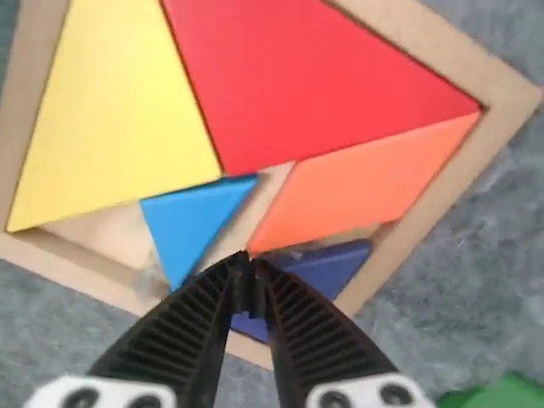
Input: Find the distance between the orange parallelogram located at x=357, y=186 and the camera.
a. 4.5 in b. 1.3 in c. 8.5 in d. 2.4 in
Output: a.
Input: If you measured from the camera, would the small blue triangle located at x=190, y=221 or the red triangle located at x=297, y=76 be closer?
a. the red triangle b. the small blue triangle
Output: a.
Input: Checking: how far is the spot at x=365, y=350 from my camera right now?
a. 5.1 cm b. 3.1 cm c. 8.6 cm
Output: c.
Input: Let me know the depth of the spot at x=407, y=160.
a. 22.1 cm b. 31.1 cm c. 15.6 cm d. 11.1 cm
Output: d.
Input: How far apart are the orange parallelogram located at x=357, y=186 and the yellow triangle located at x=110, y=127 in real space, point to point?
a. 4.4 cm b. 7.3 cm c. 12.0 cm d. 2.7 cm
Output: b.
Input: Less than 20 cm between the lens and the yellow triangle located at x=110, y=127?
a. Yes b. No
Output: a.
